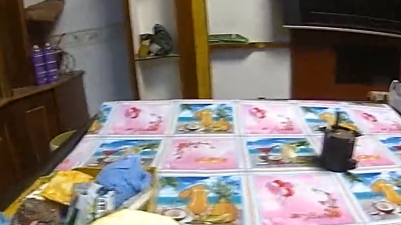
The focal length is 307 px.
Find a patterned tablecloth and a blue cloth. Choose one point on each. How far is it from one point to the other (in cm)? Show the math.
Patterned tablecloth: pixel (313, 206), depth ≈ 35.6 cm
Blue cloth: pixel (125, 174), depth ≈ 38.2 cm
Difference in the image plane ≈ 24.5 cm
Depth difference = 38.2 - 35.6 = 2.6 cm
Total distance = sqrt(difference in the image plane^2 + depth difference^2) = sqrt(24.5^2 + 2.6^2) = 24.6 cm
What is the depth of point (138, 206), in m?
0.325
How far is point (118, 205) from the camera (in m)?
0.364
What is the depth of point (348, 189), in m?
0.379
